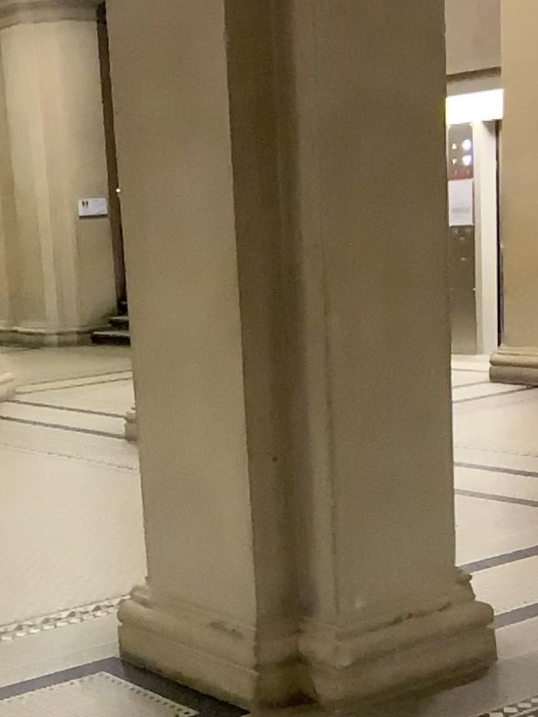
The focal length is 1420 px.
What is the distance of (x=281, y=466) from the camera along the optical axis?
4536 millimetres

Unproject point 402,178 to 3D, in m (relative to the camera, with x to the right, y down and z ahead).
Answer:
(0.41, -0.55, 4.53)

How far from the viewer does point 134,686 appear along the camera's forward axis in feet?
15.6

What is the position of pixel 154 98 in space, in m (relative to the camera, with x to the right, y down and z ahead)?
(-0.36, -0.81, 4.54)

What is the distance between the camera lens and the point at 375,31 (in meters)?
4.46

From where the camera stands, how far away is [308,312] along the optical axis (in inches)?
176

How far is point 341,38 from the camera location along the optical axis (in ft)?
14.6

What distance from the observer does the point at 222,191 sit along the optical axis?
452 centimetres

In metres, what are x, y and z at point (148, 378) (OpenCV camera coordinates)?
(-0.41, 0.07, 4.78)

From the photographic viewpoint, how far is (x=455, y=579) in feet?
16.0

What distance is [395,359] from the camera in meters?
4.56

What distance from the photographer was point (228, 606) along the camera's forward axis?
14.9 feet
